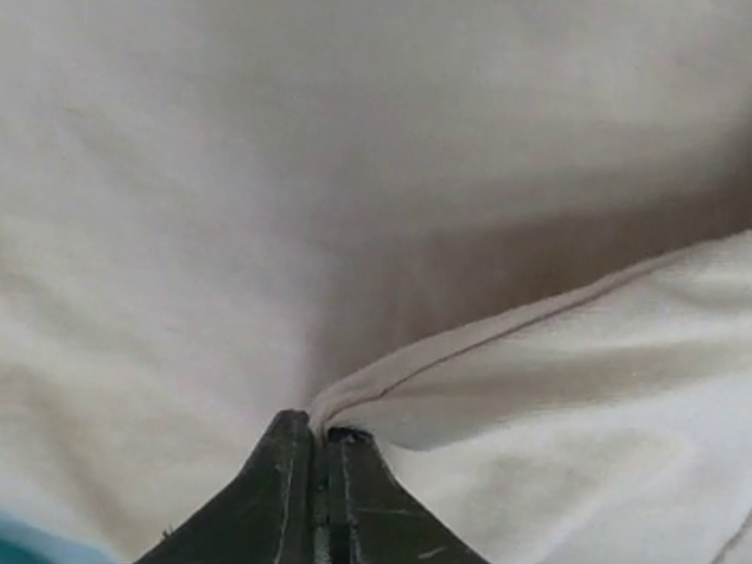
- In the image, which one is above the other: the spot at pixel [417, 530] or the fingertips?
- The fingertips
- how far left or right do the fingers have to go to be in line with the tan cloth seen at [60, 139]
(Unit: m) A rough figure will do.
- Left 0.05 meters
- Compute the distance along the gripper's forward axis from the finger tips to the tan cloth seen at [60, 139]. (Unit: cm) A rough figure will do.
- 4 centimeters
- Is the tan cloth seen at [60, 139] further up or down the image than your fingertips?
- Up
